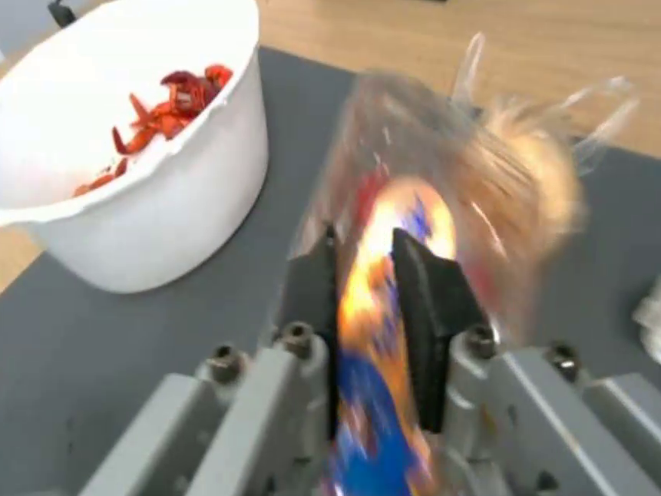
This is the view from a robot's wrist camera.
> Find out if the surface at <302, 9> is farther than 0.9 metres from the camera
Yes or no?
no
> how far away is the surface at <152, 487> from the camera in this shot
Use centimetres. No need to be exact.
6 centimetres
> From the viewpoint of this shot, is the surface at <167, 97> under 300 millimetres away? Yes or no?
no
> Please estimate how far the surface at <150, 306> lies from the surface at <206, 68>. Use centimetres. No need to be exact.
19 centimetres
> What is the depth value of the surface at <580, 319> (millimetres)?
223 millimetres
